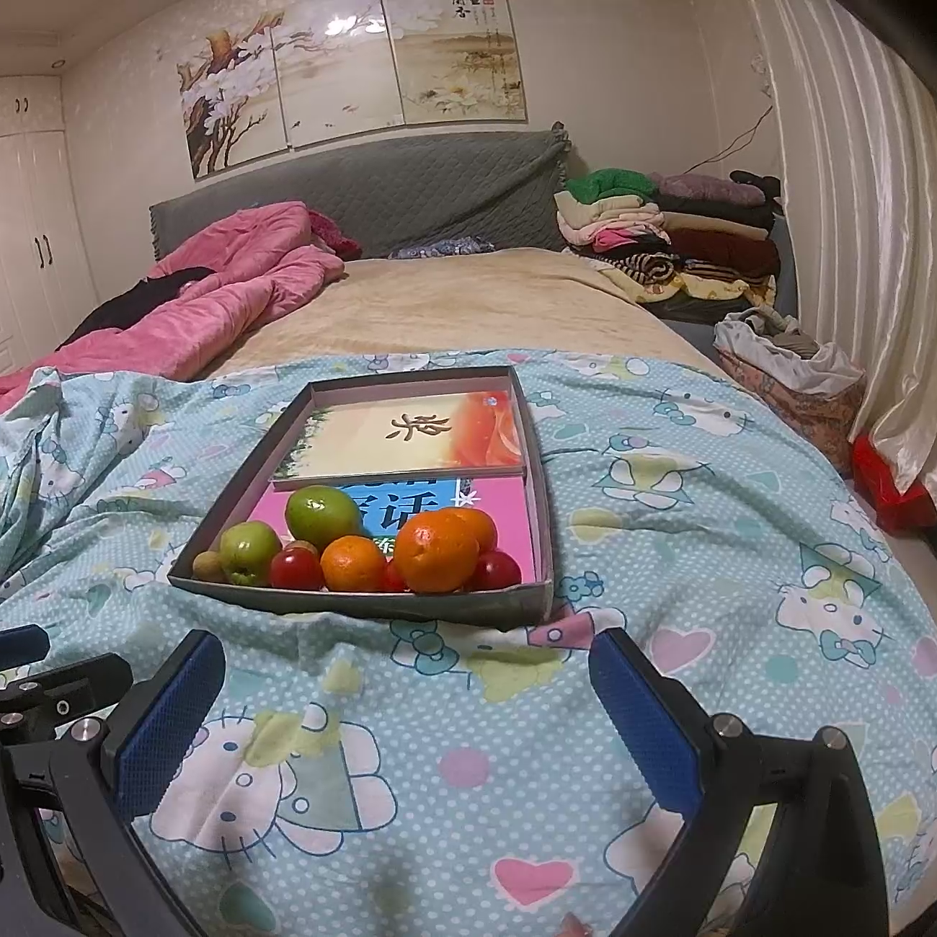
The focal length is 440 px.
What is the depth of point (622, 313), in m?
0.713
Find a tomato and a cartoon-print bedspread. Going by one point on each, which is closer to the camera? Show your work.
Tomato: at (296, 567), depth ≈ 23.3 cm
Cartoon-print bedspread: at (372, 775), depth ≈ 17.7 cm
Compare the depths: 17.7 < 23.3
Answer: cartoon-print bedspread
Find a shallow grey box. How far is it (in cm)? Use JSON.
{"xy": [524, 603], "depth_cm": 20.7}
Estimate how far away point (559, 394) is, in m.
0.437
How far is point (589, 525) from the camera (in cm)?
27.2
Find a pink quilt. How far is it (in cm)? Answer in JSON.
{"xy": [264, 255], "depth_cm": 137.3}
